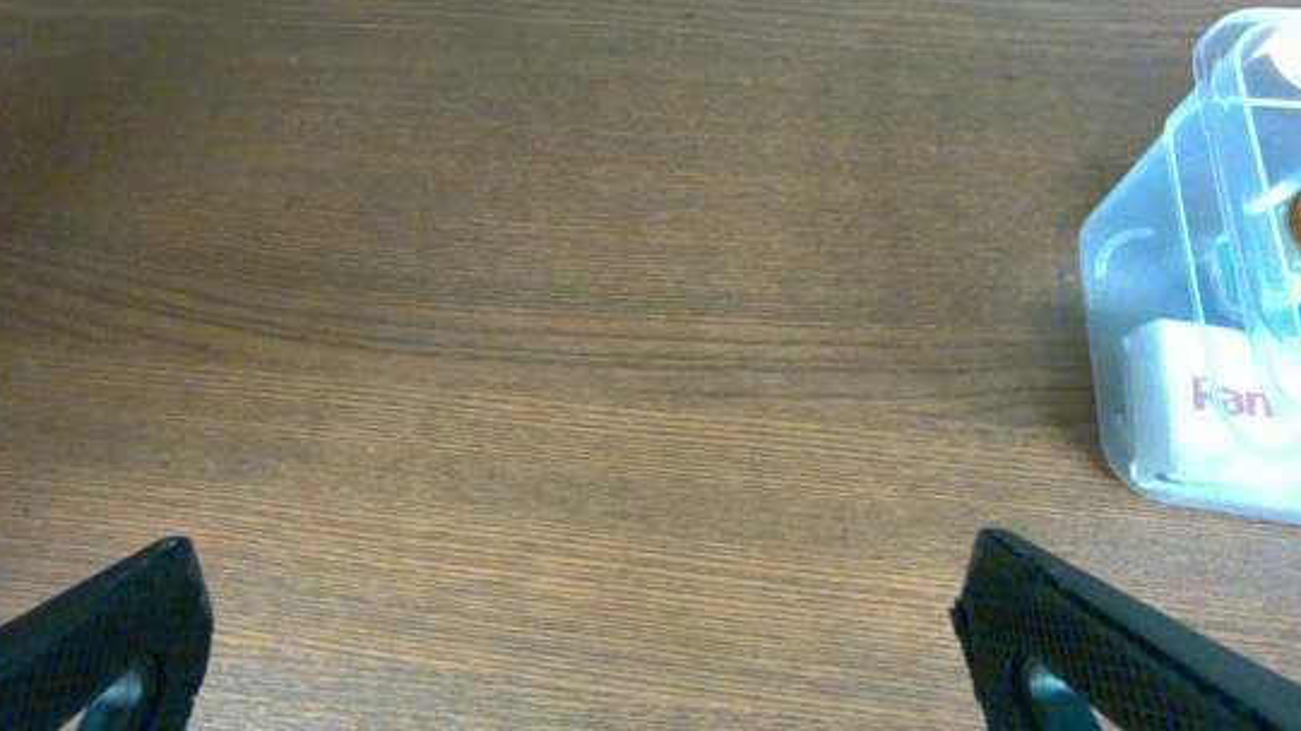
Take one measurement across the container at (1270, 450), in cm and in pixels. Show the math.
Real size ≈ 15.6 cm
Opposite edges: (1219, 22), (1219, 508)
Size in the image = 508 − 22 = 486 px
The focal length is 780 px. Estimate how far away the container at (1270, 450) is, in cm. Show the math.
Distance from the camera = focal length × real size ÷ size in the image = 780 × 15.6 ÷ 486 = 25.0 cm
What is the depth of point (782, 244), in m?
0.32
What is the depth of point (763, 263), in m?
0.32
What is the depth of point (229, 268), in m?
0.33
